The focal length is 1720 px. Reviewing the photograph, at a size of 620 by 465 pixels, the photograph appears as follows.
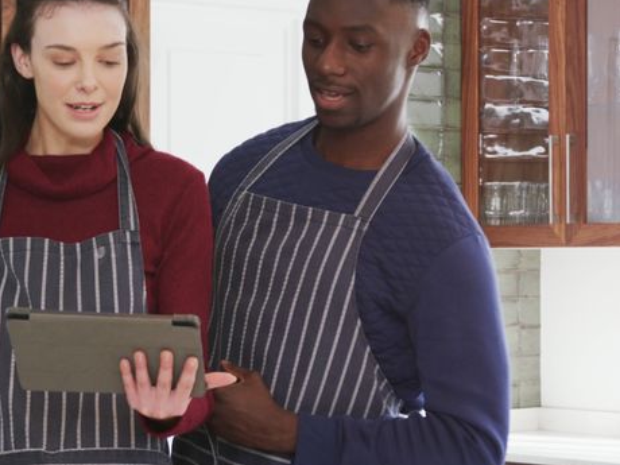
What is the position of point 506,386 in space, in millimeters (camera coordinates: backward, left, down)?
(-2363, -267, 209)

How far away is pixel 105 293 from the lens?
234cm

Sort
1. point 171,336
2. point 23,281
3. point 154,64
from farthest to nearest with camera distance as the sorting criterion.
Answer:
point 154,64 > point 23,281 > point 171,336

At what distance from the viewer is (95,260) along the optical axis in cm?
235

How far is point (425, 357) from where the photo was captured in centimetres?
236

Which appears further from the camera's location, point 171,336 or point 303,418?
point 303,418

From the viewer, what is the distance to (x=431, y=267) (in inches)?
93.7

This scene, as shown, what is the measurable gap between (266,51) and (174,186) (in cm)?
220

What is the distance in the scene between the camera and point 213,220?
2.66 metres

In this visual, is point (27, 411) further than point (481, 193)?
No

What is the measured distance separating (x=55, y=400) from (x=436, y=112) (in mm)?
2818

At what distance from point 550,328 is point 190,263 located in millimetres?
2941

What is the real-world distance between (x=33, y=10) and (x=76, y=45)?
0.09 m

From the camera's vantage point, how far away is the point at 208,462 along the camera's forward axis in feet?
8.21

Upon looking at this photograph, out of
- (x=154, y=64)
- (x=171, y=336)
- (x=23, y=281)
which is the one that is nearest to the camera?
(x=171, y=336)

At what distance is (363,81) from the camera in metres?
2.47

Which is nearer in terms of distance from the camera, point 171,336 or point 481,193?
point 171,336

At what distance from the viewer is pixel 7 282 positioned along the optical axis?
2346 millimetres

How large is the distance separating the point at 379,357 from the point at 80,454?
1.49ft

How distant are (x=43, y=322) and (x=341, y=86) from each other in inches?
26.7

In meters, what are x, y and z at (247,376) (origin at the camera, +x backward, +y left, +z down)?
(-2.38, 0.09, 0.20)

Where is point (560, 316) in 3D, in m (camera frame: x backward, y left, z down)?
(-5.16, -0.74, 0.25)

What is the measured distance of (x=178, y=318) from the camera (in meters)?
1.95
